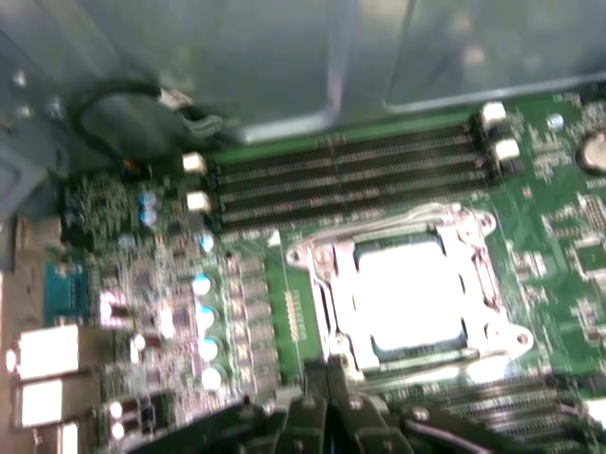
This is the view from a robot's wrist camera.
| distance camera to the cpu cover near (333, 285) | 17.2 cm. |
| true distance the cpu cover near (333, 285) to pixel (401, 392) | 5.4 cm. |
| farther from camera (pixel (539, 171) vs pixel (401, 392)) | Pixel (539, 171). |
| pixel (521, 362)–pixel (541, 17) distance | 14.4 cm. |
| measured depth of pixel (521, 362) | 16.5 cm. |
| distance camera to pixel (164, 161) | 19.7 cm. |
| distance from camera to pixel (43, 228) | 16.3 cm. |
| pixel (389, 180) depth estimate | 18.8 cm. |
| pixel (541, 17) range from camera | 14.7 cm. |
